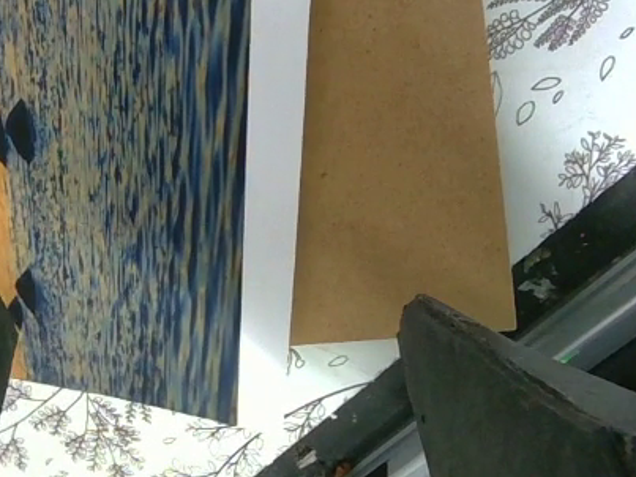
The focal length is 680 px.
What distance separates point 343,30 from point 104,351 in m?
0.137

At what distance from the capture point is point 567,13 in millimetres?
180

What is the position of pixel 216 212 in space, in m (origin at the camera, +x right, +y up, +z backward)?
(-0.032, 0.008, -0.208)

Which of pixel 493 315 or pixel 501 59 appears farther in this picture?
pixel 493 315

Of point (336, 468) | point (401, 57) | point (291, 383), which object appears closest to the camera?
point (401, 57)

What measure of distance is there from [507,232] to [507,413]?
0.111 m

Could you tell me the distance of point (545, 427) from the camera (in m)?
0.091

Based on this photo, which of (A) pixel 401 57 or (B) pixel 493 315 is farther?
(B) pixel 493 315

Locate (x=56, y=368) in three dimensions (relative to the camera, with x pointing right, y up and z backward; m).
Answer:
(-0.098, -0.049, -0.244)

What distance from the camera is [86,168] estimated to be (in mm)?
207

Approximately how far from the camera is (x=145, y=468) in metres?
0.265

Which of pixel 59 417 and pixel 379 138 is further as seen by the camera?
pixel 59 417

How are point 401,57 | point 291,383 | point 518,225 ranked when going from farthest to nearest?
point 291,383 → point 518,225 → point 401,57

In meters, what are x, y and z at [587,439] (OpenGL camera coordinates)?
(0.029, -0.022, -0.082)

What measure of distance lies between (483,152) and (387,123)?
1.05 inches

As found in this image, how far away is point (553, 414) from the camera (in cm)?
8.9

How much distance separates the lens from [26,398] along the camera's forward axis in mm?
257

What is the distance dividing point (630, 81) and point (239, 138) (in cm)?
10.2

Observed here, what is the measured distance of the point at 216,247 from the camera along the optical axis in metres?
0.213

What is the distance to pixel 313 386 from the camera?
0.785ft

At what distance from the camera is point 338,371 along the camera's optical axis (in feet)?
0.774

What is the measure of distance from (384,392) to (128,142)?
0.121 metres

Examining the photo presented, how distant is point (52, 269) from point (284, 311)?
8.1 centimetres
